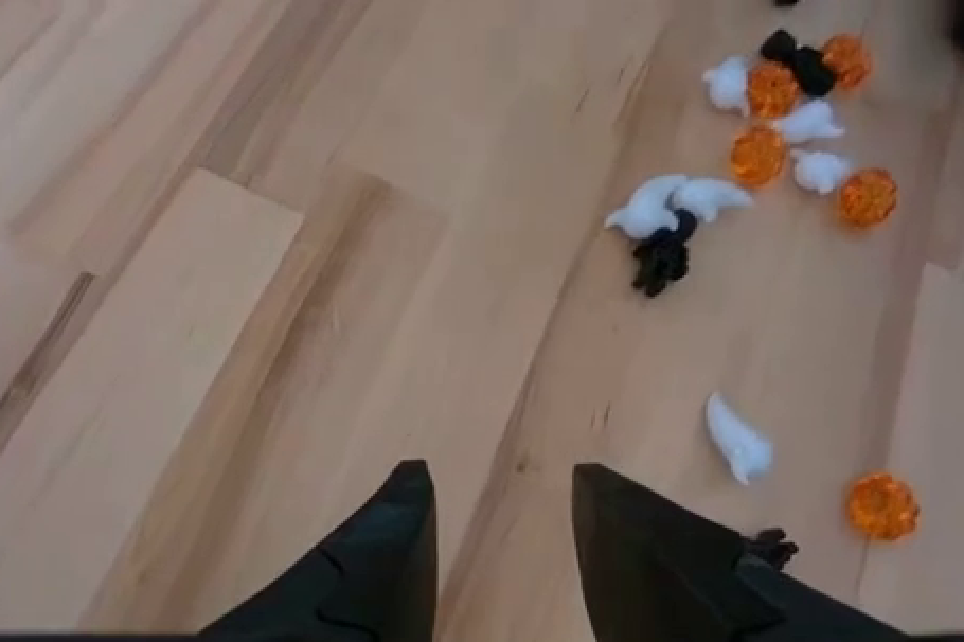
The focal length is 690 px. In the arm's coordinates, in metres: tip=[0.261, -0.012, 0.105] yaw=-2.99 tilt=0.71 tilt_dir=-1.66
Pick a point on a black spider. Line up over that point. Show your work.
Black spider: pixel (659, 251)
Going straight down, the gripper lands at: (416, 561)
Error right in the image ~ 0.085 m
Error up in the image ~ 0.108 m
Image right, in the arm's axes = (cos(yaw), sin(yaw)) = (cos(-2.99), sin(-2.99)) = (-0.989, -0.151)
Image up, in the arm's axes = (-sin(yaw), cos(yaw)) = (0.151, -0.989)
Move = error right * image right + error up * image up = 0.085 * (-0.989, -0.151) + 0.108 * (0.151, -0.989) = (-0.068, -0.120) m
New position = tip + move = (0.261, -0.012) + (-0.068, -0.120) = (0.193, -0.132) m
Length of the move = sqrt((-0.068)**2 + (-0.120)**2) = 0.138 m
Lined up to begin with (within 0.02 m)? 0.138 >= 0.02, so no
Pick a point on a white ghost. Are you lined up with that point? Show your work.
White ghost: pixel (744, 448)
Going straight down, the gripper lands at: (416, 561)
Error right in the image ~ 0.112 m
Error up in the image ~ 0.038 m
Image right, in the arm's axes = (cos(yaw), sin(yaw)) = (cos(-2.99), sin(-2.99)) = (-0.989, -0.151)
Image up, in the arm's axes = (-sin(yaw), cos(yaw)) = (0.151, -0.989)
Move = error right * image right + error up * image up = 0.112 * (-0.989, -0.151) + 0.038 * (0.151, -0.989) = (-0.105, -0.054) m
New position = tip + move = (0.261, -0.012) + (-0.105, -0.054) = (0.156, -0.066) m
Length of the move = sqrt((-0.105)**2 + (-0.054)**2) = 0.118 m
Lined up (within 0.02 m)? 0.118 >= 0.02, so no
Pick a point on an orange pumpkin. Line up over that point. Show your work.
Orange pumpkin: pixel (882, 505)
Going straight down, the gripper lands at: (416, 561)
Error right in the image ~ 0.165 m
Error up in the image ~ 0.019 m
Image right, in the arm's axes = (cos(yaw), sin(yaw)) = (cos(-2.99), sin(-2.99)) = (-0.989, -0.151)
Image up, in the arm's axes = (-sin(yaw), cos(yaw)) = (0.151, -0.989)
Move = error right * image right + error up * image up = 0.165 * (-0.989, -0.151) + 0.019 * (0.151, -0.989) = (-0.160, -0.044) m
New position = tip + move = (0.261, -0.012) + (-0.160, -0.044) = (0.101, -0.056) m
Length of the move = sqrt((-0.160)**2 + (-0.044)**2) = 0.166 m
Lined up to begin with (within 0.02 m)? 0.166 >= 0.02, so no
